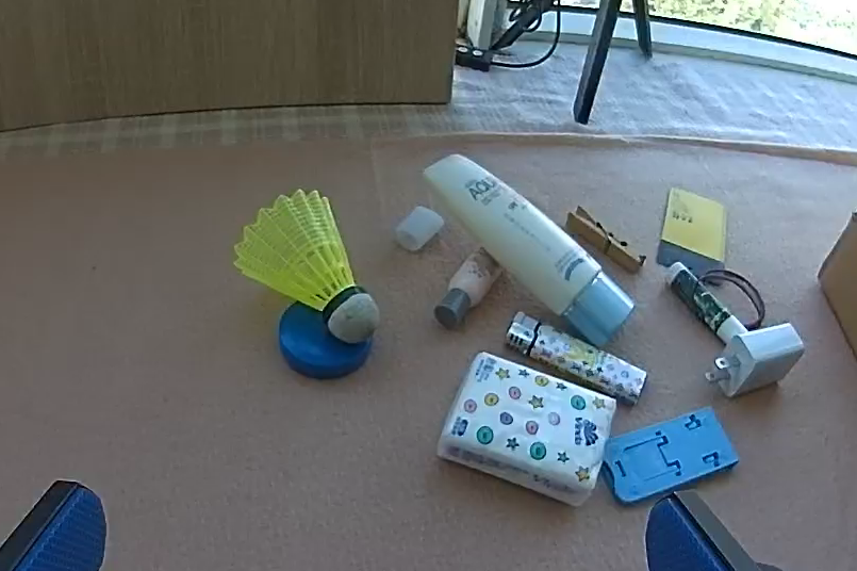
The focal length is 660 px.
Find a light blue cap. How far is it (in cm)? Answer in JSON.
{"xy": [600, 306], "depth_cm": 34.7}
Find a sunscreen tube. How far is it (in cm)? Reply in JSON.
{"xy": [500, 219], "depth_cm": 36.4}
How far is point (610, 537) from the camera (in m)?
0.285
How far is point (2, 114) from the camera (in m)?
0.472
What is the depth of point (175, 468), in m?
0.299
